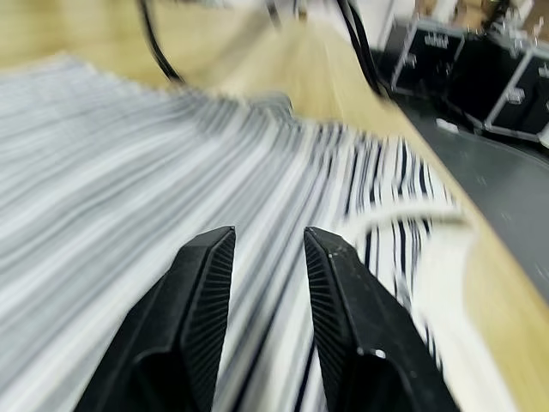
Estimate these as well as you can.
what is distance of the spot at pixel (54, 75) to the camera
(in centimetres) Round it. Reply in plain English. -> Approximately 28 centimetres.
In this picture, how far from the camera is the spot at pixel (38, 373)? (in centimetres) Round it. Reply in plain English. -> Maybe 9 centimetres.
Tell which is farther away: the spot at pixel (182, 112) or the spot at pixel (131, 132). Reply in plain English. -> I'd go with the spot at pixel (182, 112).
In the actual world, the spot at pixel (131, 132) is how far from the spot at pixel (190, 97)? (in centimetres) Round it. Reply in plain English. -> I get 9 centimetres.
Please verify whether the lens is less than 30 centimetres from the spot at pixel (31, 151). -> Yes
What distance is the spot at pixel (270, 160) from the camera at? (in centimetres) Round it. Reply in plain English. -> About 23 centimetres.
